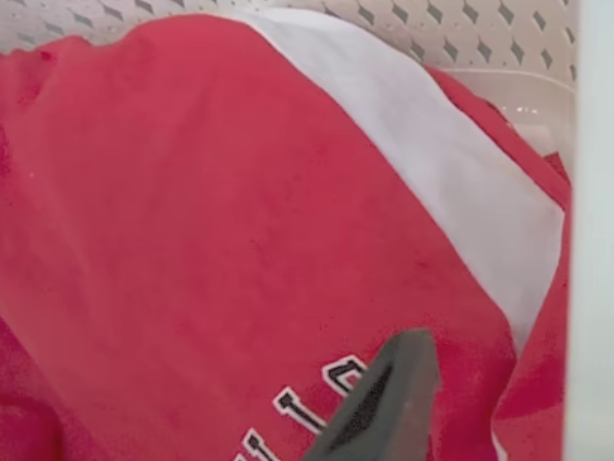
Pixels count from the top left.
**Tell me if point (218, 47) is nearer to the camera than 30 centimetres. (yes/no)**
Yes.

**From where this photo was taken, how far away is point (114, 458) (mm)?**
210 millimetres.

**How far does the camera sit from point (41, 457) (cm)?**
21.9 centimetres.

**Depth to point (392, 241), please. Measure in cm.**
16.8 centimetres.

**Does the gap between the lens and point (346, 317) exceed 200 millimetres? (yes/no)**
No.

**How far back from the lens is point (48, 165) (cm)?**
22.9 centimetres.

